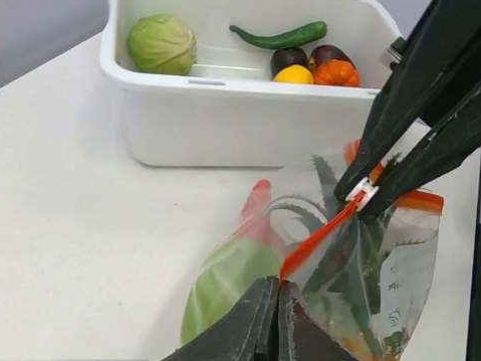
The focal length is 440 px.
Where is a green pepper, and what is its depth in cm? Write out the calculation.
Location: (311, 32)
Endpoints: (242, 38), (326, 34)
Size in pixels = sqrt((326 - 242)^2 + (38 - 34)^2) = 84 px
Actual size ≈ 14.1 cm
Depth = focal length * actual size / size in pixels = 440 * 14.1 / 84 = 73.9 cm
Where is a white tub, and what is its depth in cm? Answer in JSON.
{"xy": [216, 118], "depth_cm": 50.5}
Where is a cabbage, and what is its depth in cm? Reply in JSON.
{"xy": [160, 40], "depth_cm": 62.1}
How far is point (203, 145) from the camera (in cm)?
54.1
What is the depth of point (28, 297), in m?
0.421
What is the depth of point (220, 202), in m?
0.556
